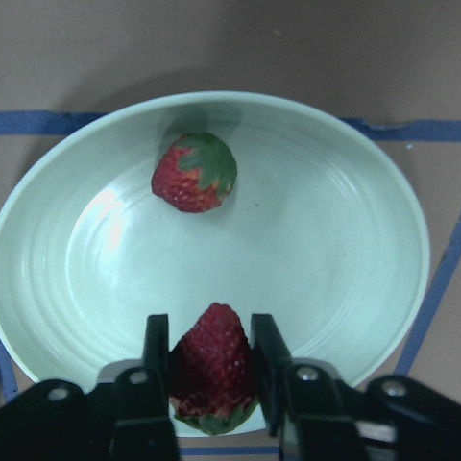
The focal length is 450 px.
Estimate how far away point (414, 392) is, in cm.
10.2
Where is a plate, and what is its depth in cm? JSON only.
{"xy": [316, 244], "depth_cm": 21.1}
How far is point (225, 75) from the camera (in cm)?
17.5
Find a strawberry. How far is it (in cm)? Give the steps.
Location: (194, 177)
Endpoints: (175, 207), (219, 139)
Apparent size = sqrt((219 - 175)**2 + (207 - 139)**2) = 81 px
Real size ~ 3.0 cm
Distance = focal length * real size / apparent size = 450 * 3.0 / 81 = 16.7 cm
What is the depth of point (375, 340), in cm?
22.8
